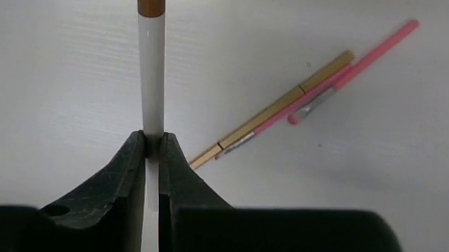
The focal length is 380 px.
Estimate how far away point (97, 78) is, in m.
0.301
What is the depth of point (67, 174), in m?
0.332
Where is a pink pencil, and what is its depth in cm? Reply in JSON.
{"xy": [375, 55], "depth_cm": 25.6}
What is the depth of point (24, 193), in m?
0.347
